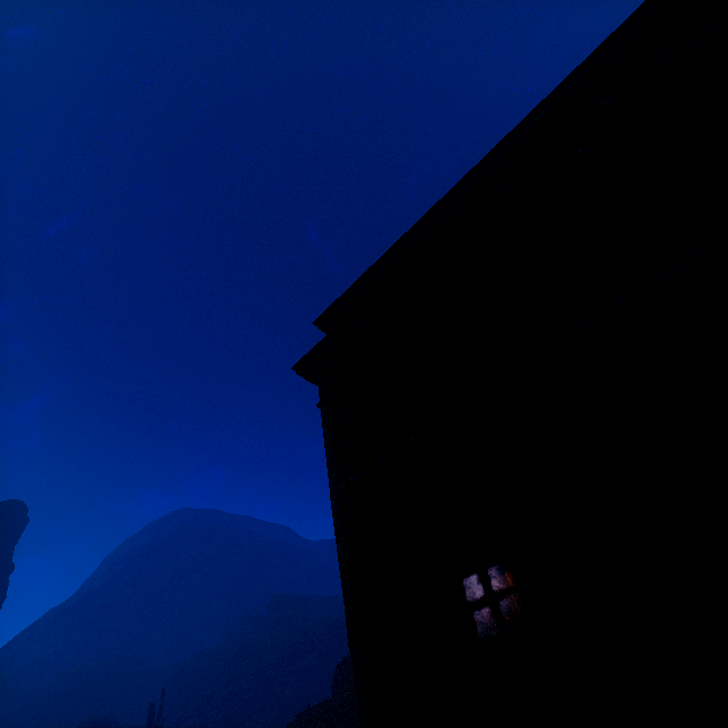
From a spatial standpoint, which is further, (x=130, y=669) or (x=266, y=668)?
(x=130, y=669)

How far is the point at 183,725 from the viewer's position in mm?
46438

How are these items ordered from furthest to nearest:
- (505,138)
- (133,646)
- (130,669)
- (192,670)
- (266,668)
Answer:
(133,646)
(130,669)
(192,670)
(266,668)
(505,138)

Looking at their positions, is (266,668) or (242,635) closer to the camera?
(266,668)

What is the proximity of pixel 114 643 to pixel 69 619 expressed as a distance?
12.6 meters

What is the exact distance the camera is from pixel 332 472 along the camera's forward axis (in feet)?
20.3

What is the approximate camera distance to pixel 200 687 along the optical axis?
50719mm

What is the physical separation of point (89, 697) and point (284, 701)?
33.3 metres

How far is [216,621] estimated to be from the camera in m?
77.6

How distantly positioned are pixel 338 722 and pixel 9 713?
2773 inches

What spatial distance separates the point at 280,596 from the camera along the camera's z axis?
6488 centimetres

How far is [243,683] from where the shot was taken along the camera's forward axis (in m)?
48.7

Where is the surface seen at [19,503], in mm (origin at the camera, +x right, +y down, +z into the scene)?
(-57103, 23124, 60406)

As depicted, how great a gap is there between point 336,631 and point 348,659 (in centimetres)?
3382

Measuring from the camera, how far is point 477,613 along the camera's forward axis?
22.1 ft

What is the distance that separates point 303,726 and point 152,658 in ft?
234

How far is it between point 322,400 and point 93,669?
8301cm

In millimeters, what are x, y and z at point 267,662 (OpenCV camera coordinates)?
(-13335, 41426, 50500)

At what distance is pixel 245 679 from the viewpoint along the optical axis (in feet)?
161

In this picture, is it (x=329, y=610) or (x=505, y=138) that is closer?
(x=505, y=138)

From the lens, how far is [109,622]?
78.4m

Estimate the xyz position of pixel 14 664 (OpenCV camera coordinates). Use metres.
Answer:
(-65.16, 56.05, 67.81)

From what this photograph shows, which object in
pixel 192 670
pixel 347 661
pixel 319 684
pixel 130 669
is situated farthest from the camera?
pixel 130 669
